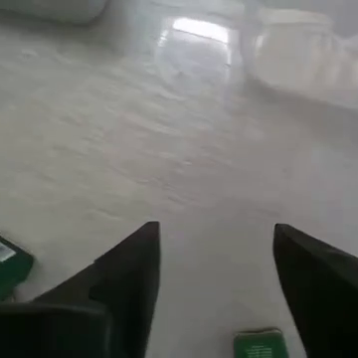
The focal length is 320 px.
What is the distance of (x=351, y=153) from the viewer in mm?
245

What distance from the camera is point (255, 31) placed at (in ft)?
0.79

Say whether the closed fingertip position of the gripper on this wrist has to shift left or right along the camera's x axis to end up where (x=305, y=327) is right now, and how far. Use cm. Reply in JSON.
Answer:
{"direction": "right", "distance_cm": 2.0}

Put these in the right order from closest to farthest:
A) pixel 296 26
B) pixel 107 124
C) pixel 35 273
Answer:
pixel 296 26 → pixel 107 124 → pixel 35 273

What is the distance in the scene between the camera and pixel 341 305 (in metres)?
0.07

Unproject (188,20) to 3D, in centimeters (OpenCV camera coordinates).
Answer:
(0.7, -12.2, 24.5)

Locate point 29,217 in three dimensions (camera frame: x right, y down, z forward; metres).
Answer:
(-0.135, 0.035, 0.291)

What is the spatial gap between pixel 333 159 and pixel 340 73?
0.211ft

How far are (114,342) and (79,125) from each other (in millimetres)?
236

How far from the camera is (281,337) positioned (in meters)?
0.26

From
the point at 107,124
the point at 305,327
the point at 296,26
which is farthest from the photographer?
the point at 107,124

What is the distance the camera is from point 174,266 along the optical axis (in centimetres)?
28.0

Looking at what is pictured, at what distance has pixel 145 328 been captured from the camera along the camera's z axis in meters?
0.08

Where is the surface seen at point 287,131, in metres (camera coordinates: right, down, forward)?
(0.085, -0.037, 0.249)

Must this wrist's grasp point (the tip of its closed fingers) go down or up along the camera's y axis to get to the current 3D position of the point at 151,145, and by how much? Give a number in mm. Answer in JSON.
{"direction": "up", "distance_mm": 46}

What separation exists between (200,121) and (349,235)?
152mm

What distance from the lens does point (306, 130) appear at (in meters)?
0.25

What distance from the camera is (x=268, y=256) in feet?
0.88

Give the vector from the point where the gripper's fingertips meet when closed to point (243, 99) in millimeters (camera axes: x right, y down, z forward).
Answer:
(38, -81, 141)

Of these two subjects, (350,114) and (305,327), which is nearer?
(305,327)

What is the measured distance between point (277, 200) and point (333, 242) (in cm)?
5.8

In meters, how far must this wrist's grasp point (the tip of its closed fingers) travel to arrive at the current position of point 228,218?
0.16

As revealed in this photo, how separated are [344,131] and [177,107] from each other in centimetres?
13.1

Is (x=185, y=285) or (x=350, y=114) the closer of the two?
(x=350, y=114)

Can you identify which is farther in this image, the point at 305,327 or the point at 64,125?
the point at 64,125

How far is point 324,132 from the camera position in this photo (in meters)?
0.24

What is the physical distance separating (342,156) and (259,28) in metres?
0.12
